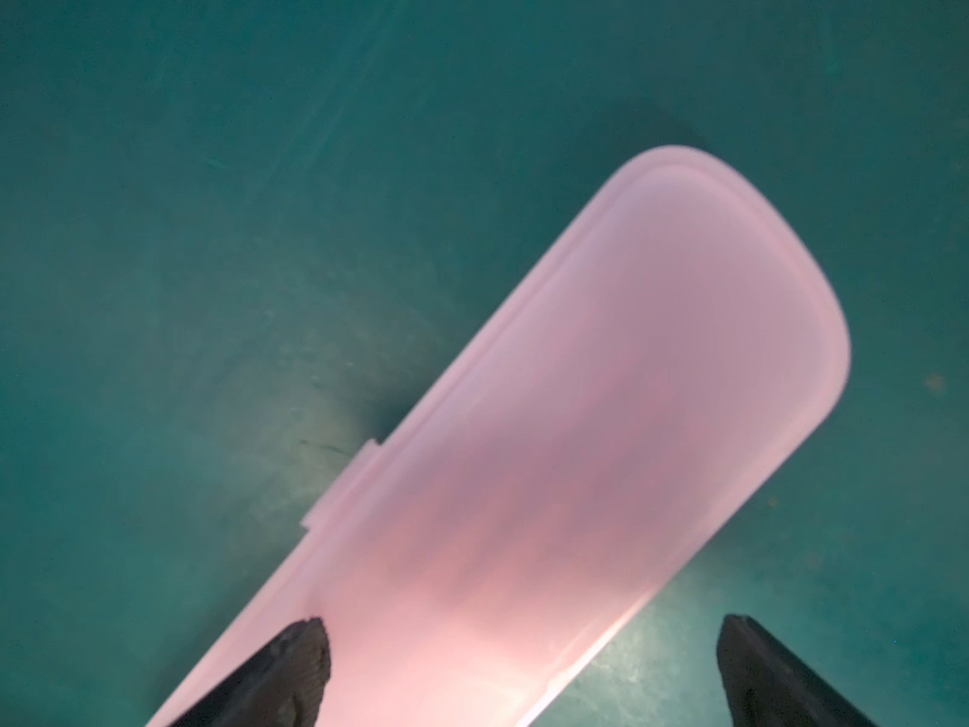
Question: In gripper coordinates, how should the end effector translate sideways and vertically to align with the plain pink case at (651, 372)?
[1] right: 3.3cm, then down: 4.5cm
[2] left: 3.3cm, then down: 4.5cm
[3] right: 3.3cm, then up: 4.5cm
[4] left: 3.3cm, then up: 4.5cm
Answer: [3] right: 3.3cm, then up: 4.5cm

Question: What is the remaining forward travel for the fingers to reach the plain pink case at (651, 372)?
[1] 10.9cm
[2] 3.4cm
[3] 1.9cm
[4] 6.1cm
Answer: [2] 3.4cm

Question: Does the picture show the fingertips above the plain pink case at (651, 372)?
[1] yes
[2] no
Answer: [2] no

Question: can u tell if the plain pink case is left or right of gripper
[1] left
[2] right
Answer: [2] right

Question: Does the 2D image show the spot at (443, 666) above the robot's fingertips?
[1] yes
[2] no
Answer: [2] no

